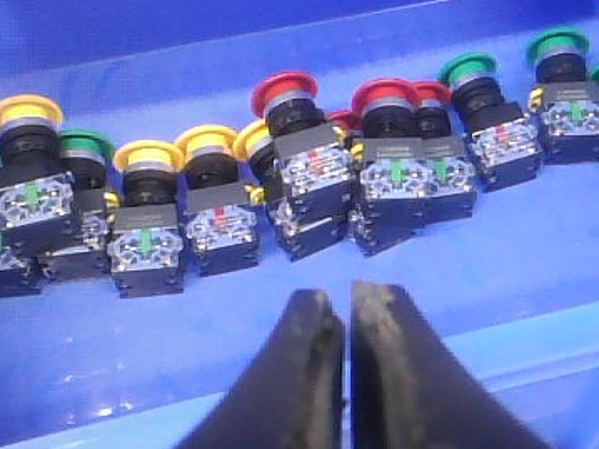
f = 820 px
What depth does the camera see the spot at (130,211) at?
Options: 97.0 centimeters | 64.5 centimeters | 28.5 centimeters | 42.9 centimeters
42.9 centimeters
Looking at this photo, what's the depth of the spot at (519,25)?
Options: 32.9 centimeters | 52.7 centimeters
52.7 centimeters
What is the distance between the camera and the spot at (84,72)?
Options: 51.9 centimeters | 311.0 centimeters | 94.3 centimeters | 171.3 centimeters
51.9 centimeters
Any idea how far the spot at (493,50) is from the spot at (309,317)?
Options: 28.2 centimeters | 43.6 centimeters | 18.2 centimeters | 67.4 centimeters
43.6 centimeters
